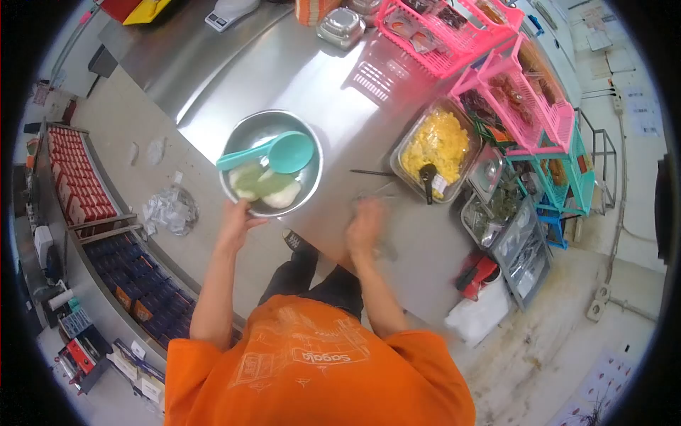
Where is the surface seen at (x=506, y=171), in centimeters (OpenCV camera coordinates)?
(55.8, -13.5, 57.9)

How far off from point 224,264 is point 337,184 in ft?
3.996

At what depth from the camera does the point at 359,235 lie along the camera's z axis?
53.5 centimetres

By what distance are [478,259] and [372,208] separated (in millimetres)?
471

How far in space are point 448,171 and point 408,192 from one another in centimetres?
13.6

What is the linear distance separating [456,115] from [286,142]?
50.8 centimetres

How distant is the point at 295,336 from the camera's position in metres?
0.299

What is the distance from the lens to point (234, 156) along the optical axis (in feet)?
1.262

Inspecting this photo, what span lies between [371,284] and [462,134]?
50.9cm

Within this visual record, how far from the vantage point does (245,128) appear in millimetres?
400

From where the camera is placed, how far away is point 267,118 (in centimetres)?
42.6

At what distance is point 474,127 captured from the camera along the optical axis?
0.546m

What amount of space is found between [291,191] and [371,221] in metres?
0.215

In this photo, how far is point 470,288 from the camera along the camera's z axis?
0.628m

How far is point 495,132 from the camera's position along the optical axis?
1.701 ft

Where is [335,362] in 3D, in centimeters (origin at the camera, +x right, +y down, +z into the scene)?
(-1.1, 22.0, 26.0)

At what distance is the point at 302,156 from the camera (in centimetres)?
44.0

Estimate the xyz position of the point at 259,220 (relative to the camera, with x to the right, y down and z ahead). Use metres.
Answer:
(-0.168, 0.020, 0.414)
